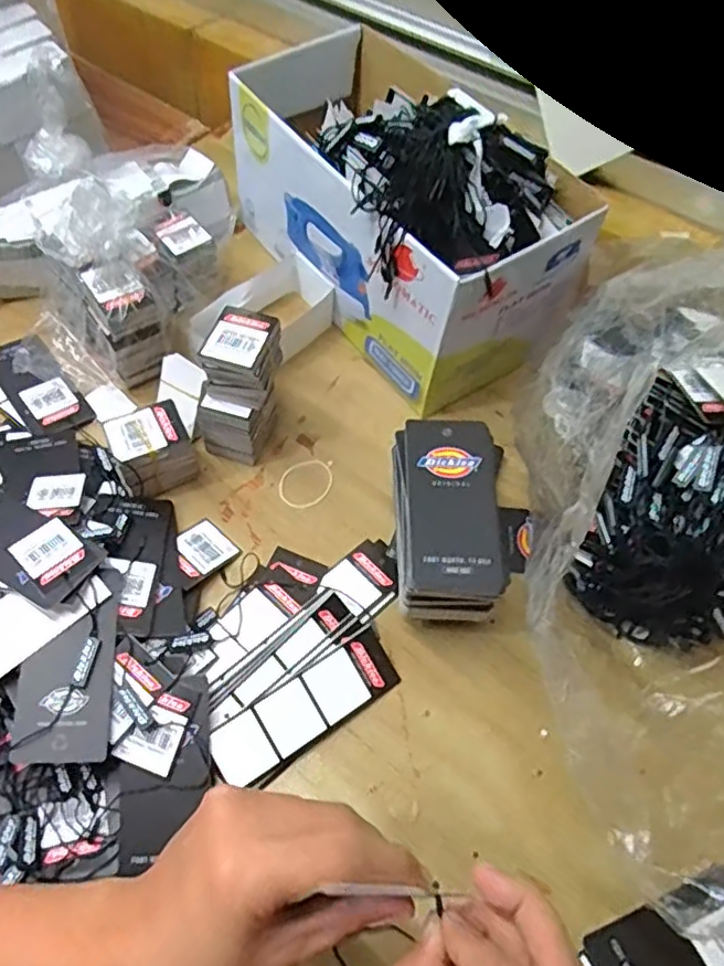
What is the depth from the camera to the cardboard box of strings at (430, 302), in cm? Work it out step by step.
Edge pixels: (235, 68), (526, 359)
Physical span parallel to the image plane ~ 31.3 cm
Span in the image = sqrt((526 - 235)**2 + (359 - 68)**2) = 412 px
Focal length ~ 670 px
Depth = focal length * physical span / span in the image = 670 * 31.3 / 412 = 50.9 cm
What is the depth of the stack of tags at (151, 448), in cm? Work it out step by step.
Edge pixels: (137, 409), (173, 489)
Physical span parallel to the image plane ~ 6.1 cm
Span in the image = sqrt((173 - 137)**2 + (489 - 409)**2) = 88 px
Depth = focal length * physical span / span in the image = 670 * 6.1 / 88 = 46.4 cm
